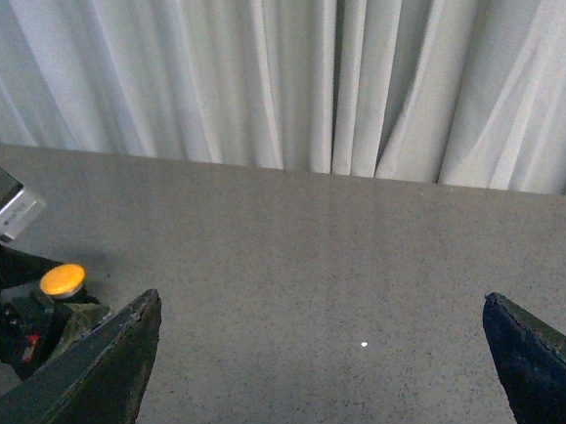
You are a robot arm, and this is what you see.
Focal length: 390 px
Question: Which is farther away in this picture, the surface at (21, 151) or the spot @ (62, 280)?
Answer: surface at (21, 151)

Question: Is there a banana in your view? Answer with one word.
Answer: No

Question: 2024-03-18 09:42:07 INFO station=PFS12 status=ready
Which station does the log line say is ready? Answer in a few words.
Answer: Station PFS12

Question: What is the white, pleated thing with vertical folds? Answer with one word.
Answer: Curtain

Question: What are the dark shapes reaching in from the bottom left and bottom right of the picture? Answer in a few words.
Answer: Your gripper's fingers

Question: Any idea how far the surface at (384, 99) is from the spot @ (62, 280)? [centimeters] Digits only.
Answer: 47.4

